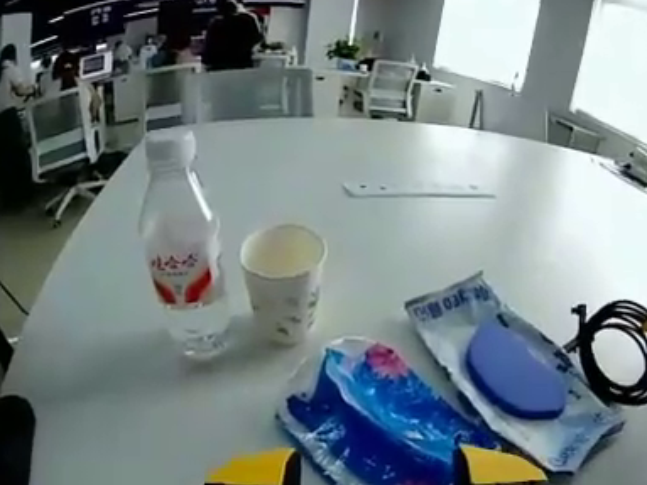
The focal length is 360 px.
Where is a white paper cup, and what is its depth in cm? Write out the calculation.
Position in the image: (282, 257)
Endpoints: (282, 225), (282, 343)
Span in the image = 343 - 225 = 118 px
Actual span: about 9.8 cm
Distance from the camera = focal length * actual span / span in the image = 360 * 9.8 / 118 = 29.9 cm
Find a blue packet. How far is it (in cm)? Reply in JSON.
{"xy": [364, 418], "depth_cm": 22.5}
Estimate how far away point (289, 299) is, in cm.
25.6
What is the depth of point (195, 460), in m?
0.200
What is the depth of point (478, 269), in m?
0.432
